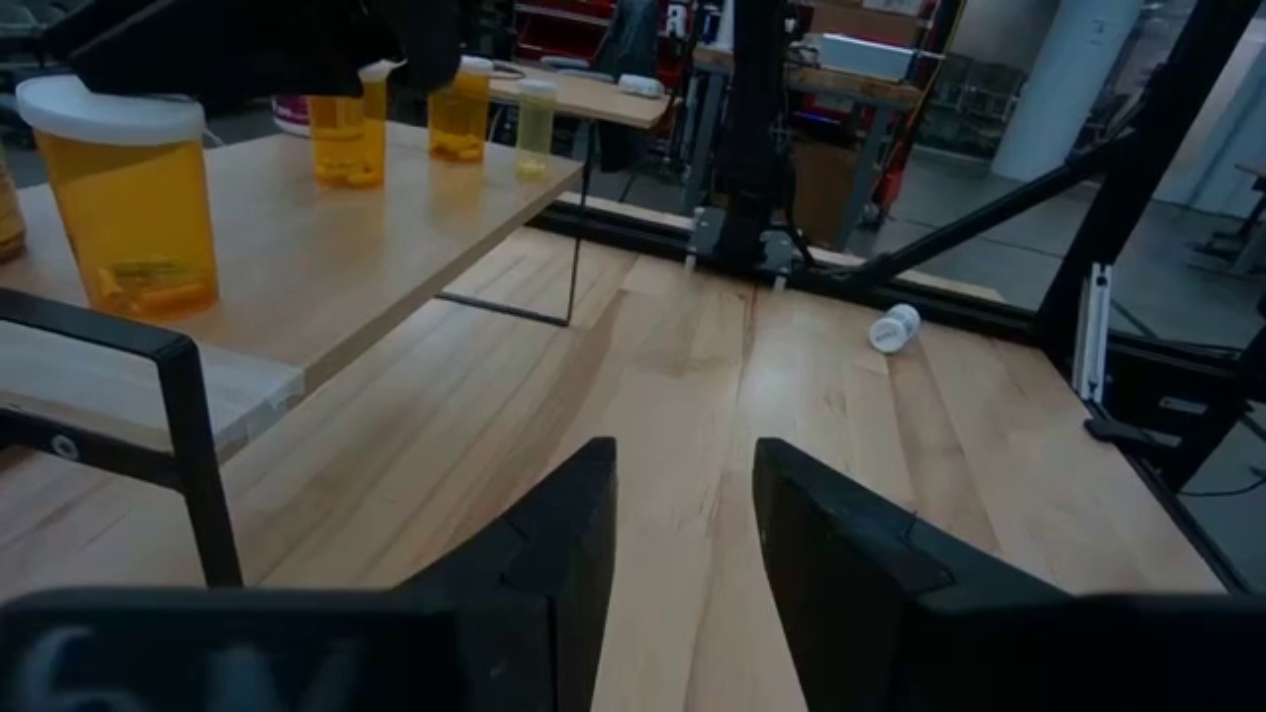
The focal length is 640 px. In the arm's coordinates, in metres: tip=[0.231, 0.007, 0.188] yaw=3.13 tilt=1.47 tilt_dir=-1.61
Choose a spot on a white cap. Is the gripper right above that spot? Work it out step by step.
White cap: pixel (76, 115)
Where the gripper would land: below the picture
Offset right in the picture: about -0.176 m
Offset up in the picture: about 0.104 m
Picture right, in the arm's axes = (cos(yaw), sin(yaw)) = (cos(3.13), sin(3.13)) = (-1.000, 0.012)
Picture up, in the arm's axes = (-sin(yaw), cos(yaw)) = (-0.012, -1.000)
Move = offset right * picture right + offset up * picture up = -0.176 * (-1.000, 0.012) + 0.104 * (-0.012, -1.000) = (0.175, -0.106) m
Goal = tip + move = (0.231, 0.007) + (0.175, -0.106) = (0.406, -0.099) m
Length of the move = sqrt(0.175^2 + (-0.106)^2) = 0.205 m
Lined up (within 0.02 m)? 0.205 >= 0.02, so no
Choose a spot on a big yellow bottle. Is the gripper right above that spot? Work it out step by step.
Big yellow bottle: pixel (121, 141)
Where the gripper would land: below the picture
Offset right in the picture: about -0.167 m
Offset up in the picture: about 0.106 m
Picture right, in the arm's axes = (cos(yaw), sin(yaw)) = (cos(3.13), sin(3.13)) = (-1.000, 0.012)
Picture up, in the arm's axes = (-sin(yaw), cos(yaw)) = (-0.012, -1.000)
Move = offset right * picture right + offset up * picture up = -0.167 * (-1.000, 0.012) + 0.106 * (-0.012, -1.000) = (0.166, -0.108) m
Goal = tip + move = (0.231, 0.007) + (0.166, -0.108) = (0.397, -0.101) m
Length of the move = sqrt(0.166^2 + (-0.108)^2) = 0.198 m
Lined up (within 0.02 m)? 0.198 >= 0.02, so no
